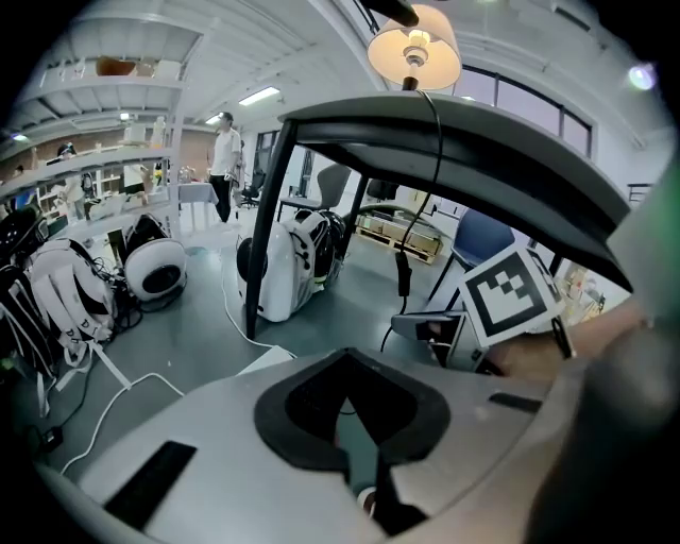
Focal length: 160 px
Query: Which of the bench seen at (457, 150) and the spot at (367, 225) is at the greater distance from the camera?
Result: the spot at (367, 225)
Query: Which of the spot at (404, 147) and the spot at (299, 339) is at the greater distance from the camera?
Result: the spot at (299, 339)
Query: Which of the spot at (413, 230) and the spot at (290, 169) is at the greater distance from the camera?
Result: the spot at (290, 169)
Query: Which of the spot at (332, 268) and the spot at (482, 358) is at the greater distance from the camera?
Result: the spot at (332, 268)
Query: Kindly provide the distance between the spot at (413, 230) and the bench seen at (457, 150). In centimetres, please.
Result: around 202.4 centimeters
